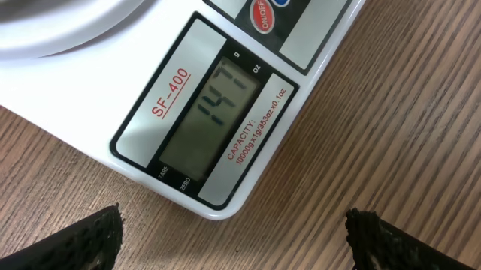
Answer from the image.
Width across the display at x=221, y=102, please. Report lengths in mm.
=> 20 mm.
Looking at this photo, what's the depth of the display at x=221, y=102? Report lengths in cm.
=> 10.5 cm.
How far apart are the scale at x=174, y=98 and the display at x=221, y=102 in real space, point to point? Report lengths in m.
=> 0.019 m.
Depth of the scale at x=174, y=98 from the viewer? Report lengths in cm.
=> 10.1 cm.
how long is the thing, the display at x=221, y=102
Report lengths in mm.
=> 51 mm.
